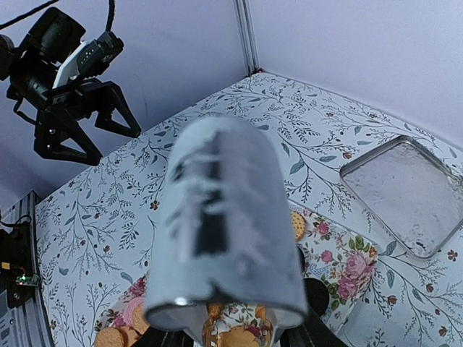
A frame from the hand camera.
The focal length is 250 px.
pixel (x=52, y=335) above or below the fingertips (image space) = below
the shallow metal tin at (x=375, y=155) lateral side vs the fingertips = right
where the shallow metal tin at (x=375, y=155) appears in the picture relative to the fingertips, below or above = above
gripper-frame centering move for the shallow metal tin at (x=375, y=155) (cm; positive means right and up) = 23.6, -4.1
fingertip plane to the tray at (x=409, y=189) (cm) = 19.6
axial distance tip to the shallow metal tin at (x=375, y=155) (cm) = 27.5
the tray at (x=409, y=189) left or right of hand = right
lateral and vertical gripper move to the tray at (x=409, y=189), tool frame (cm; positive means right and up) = 26.0, -6.3
